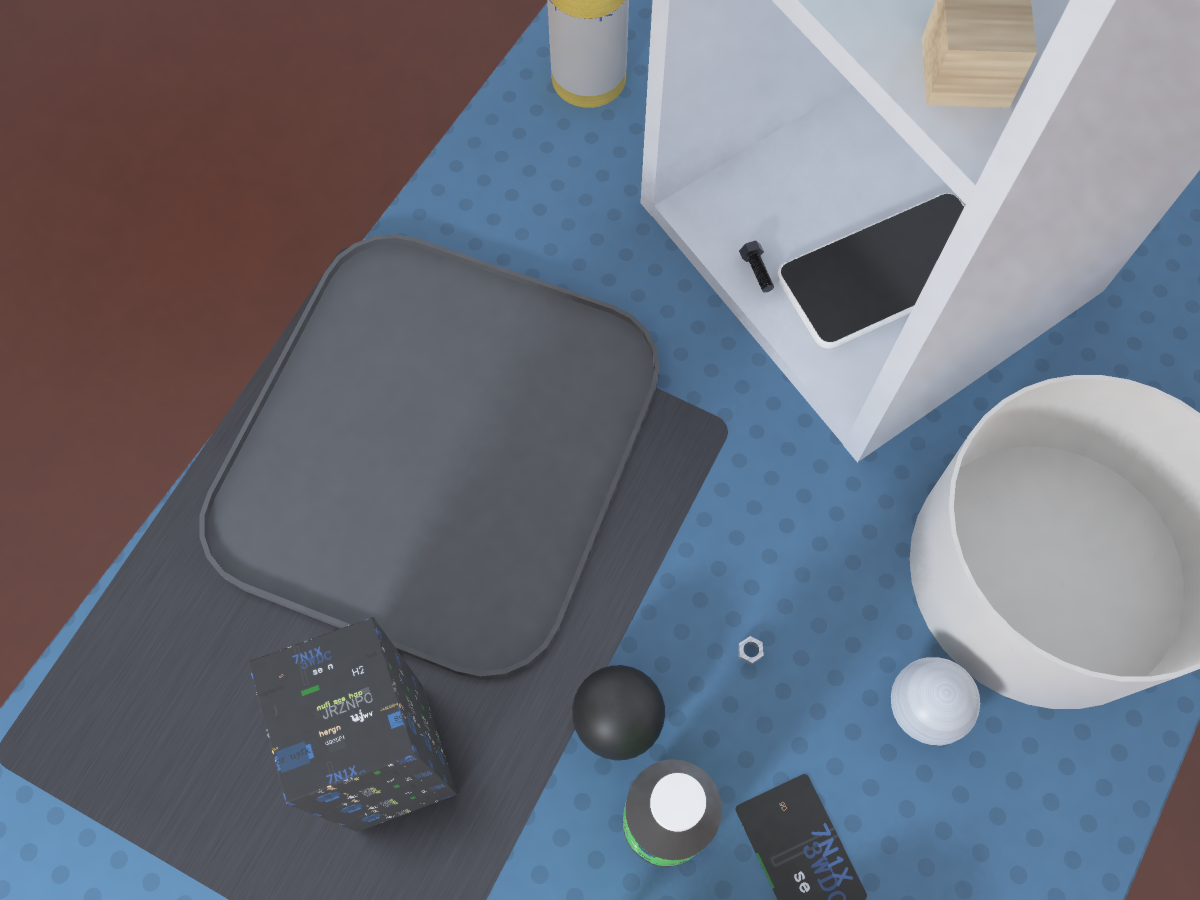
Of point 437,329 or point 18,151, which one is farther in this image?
point 18,151

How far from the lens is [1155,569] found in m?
0.86

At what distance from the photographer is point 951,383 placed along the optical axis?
0.87m

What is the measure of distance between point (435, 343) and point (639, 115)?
263 mm

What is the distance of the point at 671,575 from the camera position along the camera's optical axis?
859 millimetres

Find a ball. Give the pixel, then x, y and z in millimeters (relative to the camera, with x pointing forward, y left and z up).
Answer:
(618, 712), at (764, -12, -165)

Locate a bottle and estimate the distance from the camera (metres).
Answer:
[671, 813], 0.662 metres

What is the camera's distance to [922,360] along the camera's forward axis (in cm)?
74.5

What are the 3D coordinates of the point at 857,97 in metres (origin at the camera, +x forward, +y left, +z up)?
(0.990, -0.210, 0.287)

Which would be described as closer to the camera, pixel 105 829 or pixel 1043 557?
pixel 105 829

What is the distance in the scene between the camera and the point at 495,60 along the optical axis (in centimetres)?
185.9

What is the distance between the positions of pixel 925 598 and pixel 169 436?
1138mm

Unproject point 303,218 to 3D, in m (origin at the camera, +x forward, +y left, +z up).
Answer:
(1.755, 0.428, 0.334)

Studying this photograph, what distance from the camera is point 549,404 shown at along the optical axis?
0.90 m

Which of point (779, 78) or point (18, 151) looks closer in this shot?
point (779, 78)

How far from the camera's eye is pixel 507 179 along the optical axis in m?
0.98

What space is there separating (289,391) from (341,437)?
5.6 centimetres

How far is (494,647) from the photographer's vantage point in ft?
2.75

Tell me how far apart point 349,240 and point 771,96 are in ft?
3.13
